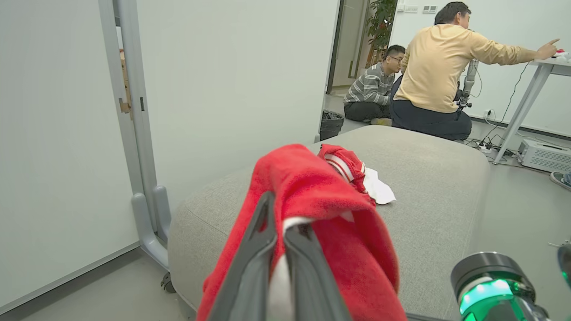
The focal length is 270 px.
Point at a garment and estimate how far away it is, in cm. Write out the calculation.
Location: (450, 126)
Edges: (391, 112), (471, 128)
Span in pixels = sqrt((471 - 391)**2 + (128 - 112)**2) = 82 px
True span ~ 57.3 cm
Depth = focal length * true span / span in pixels = 270 * 57.3 / 82 = 188.7 cm
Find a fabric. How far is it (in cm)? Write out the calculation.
Location: (370, 88)
Edges: (369, 102), (370, 68)
Span in pixels = sqrt((370 - 369)**2 + (102 - 68)**2) = 34 px
True span ~ 31.1 cm
Depth = focal length * true span / span in pixels = 270 * 31.1 / 34 = 247.0 cm
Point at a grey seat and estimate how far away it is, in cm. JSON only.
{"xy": [433, 171], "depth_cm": 73.0}
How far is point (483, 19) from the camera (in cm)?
282.5
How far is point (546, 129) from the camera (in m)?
2.65
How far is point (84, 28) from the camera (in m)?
0.53
